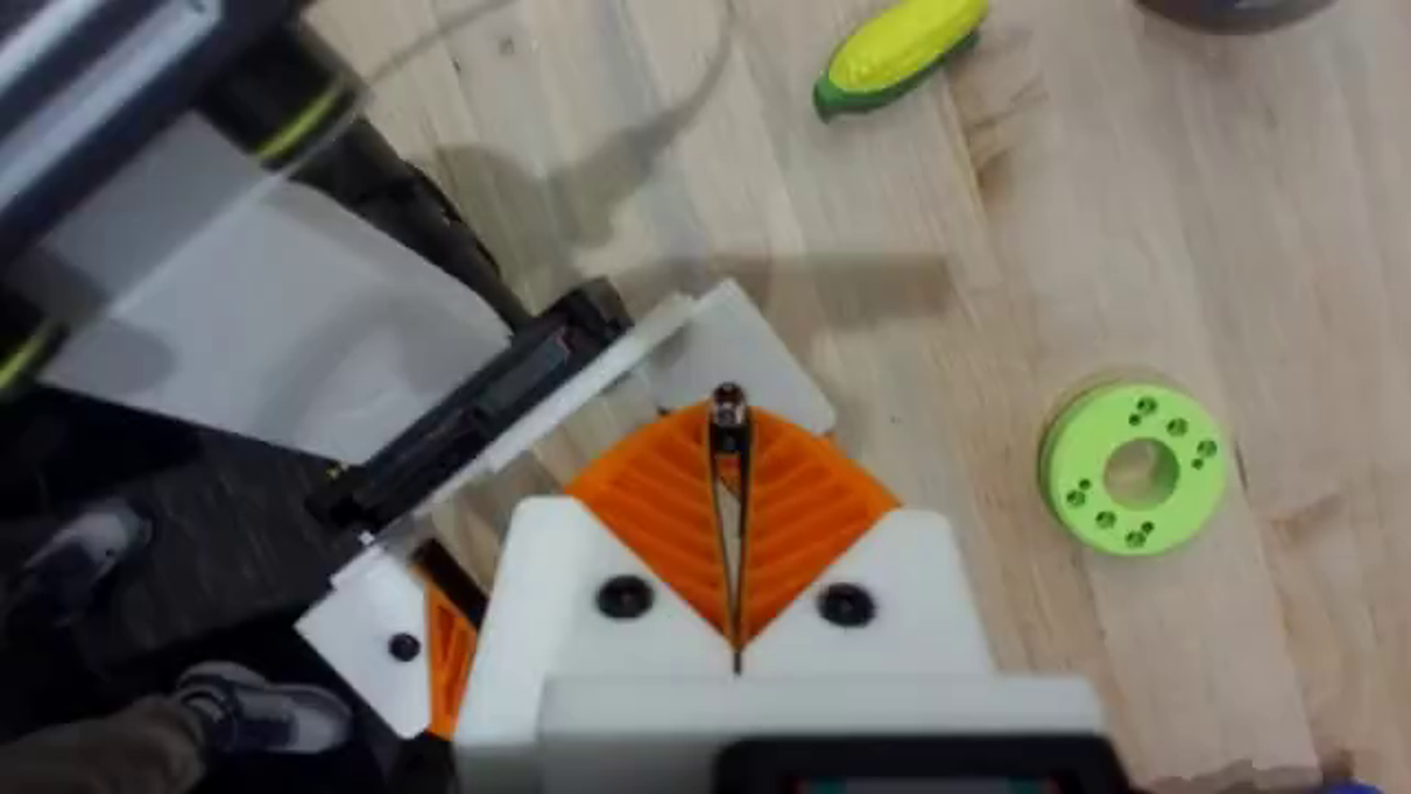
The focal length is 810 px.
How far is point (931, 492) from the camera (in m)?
0.425
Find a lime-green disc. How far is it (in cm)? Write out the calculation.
Pixel: (1134, 444)
Edge pixels: (1041, 469), (1224, 469)
Span in pixels = 1224 - 1041 = 183 px
True span: about 9.0 cm
Distance from the camera = focal length * true span / span in pixels = 810 * 9.0 / 183 = 39.8 cm
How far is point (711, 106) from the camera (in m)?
0.399
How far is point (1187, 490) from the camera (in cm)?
40.3
